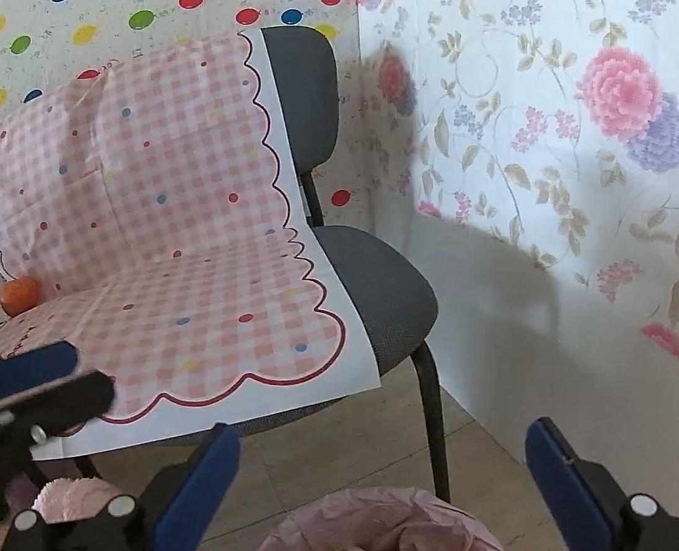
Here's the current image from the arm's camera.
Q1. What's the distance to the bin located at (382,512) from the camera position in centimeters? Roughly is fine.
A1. 36 centimetres

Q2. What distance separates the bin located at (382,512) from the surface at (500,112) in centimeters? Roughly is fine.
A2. 56 centimetres

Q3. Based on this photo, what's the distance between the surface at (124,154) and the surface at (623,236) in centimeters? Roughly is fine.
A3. 70 centimetres

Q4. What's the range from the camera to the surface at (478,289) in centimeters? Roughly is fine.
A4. 66 centimetres

